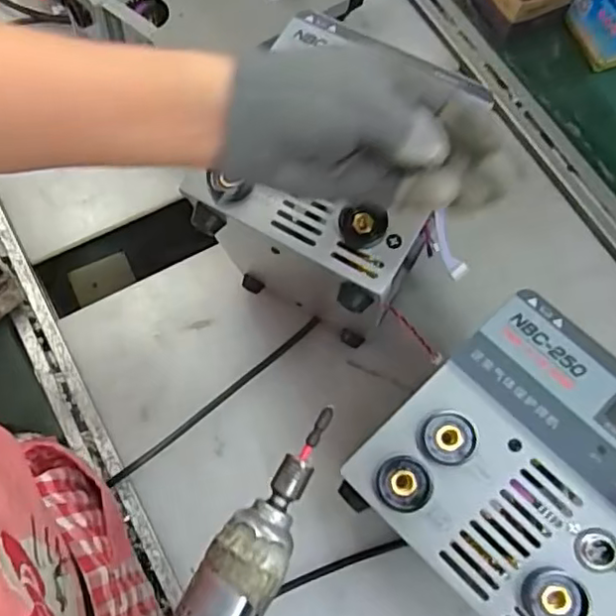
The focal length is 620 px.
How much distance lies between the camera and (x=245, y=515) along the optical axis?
33.0 cm

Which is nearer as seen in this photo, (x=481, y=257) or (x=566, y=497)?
(x=566, y=497)

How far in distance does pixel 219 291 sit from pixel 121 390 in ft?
0.49

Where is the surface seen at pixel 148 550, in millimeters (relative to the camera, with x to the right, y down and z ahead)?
(-155, 234, 583)

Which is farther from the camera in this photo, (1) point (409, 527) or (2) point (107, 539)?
(2) point (107, 539)

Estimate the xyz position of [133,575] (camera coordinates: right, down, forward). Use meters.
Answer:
(-0.133, 0.203, 0.455)

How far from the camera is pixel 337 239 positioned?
1.348ft

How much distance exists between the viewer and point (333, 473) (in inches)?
25.12

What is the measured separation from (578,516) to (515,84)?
0.62 m

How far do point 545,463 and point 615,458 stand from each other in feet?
0.13

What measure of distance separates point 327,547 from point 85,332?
0.33 m

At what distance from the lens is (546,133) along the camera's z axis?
80.8 centimetres

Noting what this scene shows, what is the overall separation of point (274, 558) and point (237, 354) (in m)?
0.35

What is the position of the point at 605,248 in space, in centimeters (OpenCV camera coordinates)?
(33.9, -6.8, 76.8)

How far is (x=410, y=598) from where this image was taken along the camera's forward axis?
0.60 meters

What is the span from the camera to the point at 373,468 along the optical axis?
36.6 cm

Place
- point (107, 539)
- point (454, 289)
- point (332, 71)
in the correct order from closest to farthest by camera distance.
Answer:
point (332, 71), point (107, 539), point (454, 289)

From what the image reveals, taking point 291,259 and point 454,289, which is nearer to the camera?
point 291,259

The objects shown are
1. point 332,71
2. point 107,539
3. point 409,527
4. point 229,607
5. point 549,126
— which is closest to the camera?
point 332,71

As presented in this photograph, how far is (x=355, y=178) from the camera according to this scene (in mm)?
320

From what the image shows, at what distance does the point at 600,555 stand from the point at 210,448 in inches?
14.56

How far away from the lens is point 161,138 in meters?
0.30

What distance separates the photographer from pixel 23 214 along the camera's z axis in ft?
2.22
